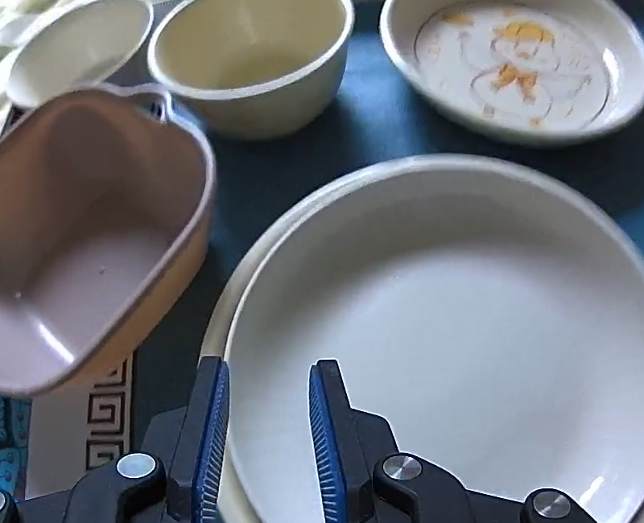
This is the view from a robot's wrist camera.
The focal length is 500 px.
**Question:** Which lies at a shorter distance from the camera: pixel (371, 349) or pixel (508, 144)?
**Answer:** pixel (371, 349)

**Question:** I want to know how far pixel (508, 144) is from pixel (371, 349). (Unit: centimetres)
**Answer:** 14.7 centimetres

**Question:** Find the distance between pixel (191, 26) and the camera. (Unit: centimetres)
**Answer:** 28.2 centimetres

